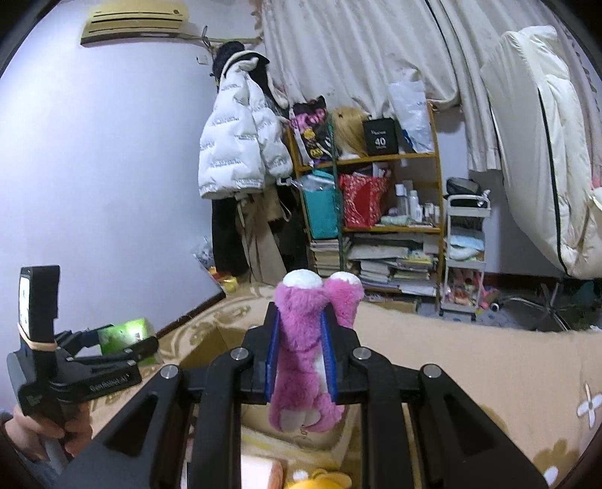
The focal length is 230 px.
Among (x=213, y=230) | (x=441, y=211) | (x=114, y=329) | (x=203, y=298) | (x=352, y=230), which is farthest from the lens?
(x=203, y=298)

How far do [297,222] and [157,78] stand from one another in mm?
1313

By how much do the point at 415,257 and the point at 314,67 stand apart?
1.158 metres

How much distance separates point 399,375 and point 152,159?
1.433 meters

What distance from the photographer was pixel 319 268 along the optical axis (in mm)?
1250

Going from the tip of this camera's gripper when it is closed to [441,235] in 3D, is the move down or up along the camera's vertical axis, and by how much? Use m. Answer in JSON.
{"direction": "up", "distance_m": 0.098}

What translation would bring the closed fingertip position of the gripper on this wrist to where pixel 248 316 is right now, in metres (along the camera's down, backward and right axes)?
(0.138, -0.450, -0.135)

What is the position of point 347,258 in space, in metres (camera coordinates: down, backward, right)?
(0.044, -1.139, 0.236)

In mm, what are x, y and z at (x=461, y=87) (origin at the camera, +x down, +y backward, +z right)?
(-724, -650, 721)

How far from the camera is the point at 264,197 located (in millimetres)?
1220

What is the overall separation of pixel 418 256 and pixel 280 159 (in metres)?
0.800

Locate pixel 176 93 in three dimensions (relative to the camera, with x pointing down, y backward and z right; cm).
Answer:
(-99.3, -107.2, -78.5)

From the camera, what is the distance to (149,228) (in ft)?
3.583

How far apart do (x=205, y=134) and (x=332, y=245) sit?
818 mm

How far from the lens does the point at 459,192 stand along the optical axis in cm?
74.9

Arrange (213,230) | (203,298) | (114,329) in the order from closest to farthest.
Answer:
(114,329)
(213,230)
(203,298)

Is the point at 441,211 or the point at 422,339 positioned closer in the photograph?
the point at 422,339

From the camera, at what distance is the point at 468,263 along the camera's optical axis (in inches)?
31.56

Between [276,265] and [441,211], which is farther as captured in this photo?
[276,265]

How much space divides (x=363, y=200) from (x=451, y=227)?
0.454 m

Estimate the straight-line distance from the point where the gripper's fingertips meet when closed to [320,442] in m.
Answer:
0.254

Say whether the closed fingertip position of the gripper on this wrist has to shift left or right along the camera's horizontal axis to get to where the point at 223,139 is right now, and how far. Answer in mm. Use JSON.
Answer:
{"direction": "left", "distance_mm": 330}

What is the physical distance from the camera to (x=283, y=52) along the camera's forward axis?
1038mm

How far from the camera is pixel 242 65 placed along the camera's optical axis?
0.914 m

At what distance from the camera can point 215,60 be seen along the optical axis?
1041 mm

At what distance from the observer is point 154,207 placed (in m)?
1.107
